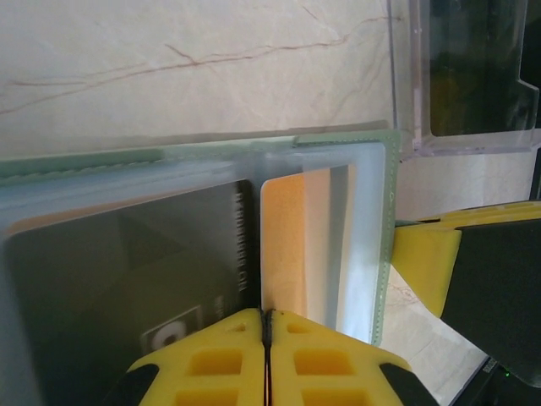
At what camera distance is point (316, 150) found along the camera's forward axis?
11.1 centimetres

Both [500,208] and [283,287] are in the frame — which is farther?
[500,208]

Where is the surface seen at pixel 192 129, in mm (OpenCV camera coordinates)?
(-19, -19, 84)

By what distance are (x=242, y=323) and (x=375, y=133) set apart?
90 mm

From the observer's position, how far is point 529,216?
0.11 m

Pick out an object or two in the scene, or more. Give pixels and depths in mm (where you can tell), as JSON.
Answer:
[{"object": "orange-yellow credit card", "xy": [284, 246], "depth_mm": 104}, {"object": "clear box", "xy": [466, 77]}, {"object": "dark credit card", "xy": [126, 279], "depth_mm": 77}]

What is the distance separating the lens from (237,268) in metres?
0.10

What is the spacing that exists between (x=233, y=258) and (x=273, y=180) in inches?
1.00

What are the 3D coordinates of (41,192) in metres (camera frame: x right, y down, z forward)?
(-0.044, -0.002, 0.064)

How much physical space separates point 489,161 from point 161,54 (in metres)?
0.24

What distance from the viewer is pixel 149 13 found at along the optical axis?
7.2 centimetres

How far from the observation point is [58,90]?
0.211ft

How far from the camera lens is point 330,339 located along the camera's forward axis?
7.2cm

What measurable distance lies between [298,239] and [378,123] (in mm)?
64

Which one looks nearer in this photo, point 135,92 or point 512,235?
point 135,92

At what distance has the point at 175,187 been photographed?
8.2cm

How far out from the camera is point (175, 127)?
0.266 ft

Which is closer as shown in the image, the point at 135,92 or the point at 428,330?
the point at 135,92
